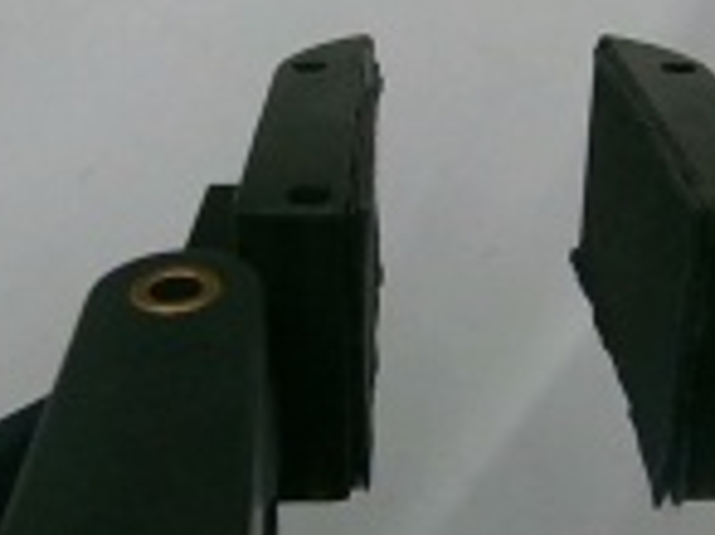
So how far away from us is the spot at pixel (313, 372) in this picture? It's roughly 86mm from the lens.
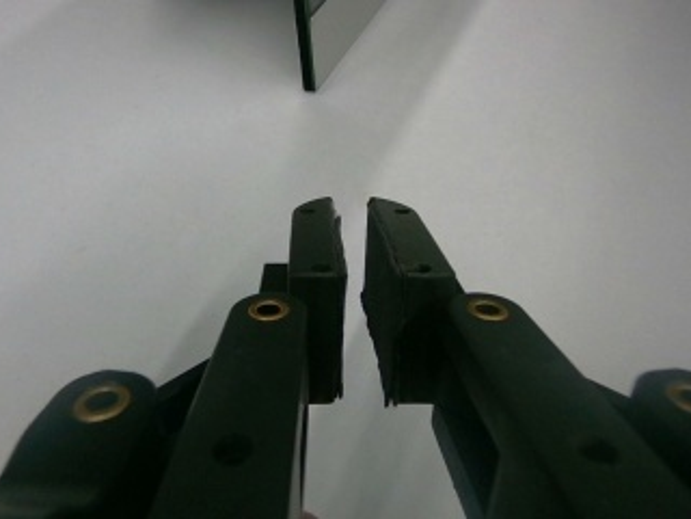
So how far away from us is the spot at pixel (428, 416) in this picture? It's roughly 128mm from the lens.
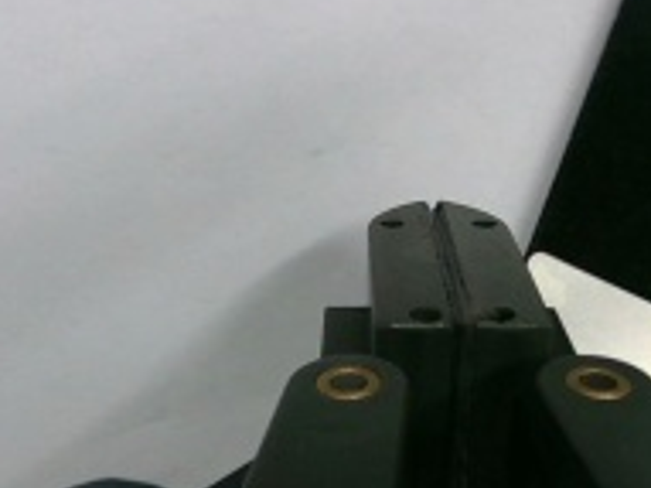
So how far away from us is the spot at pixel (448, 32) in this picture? It's roughly 132mm from the lens.
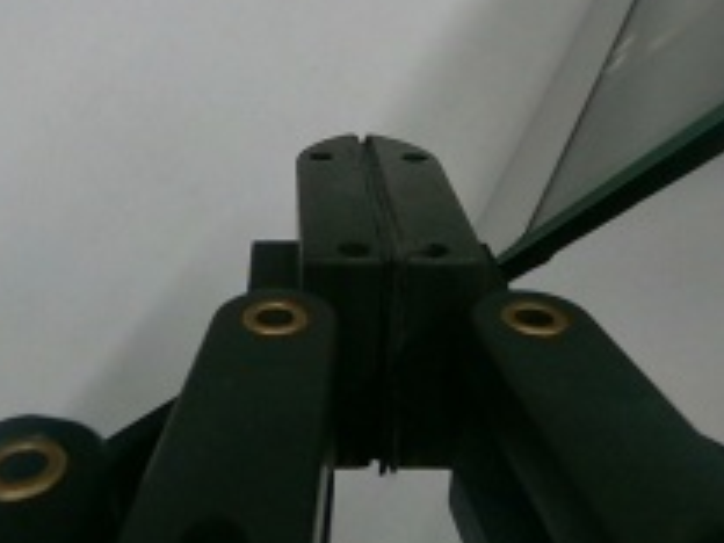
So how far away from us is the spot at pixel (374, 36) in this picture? It's roughly 168mm from the lens.
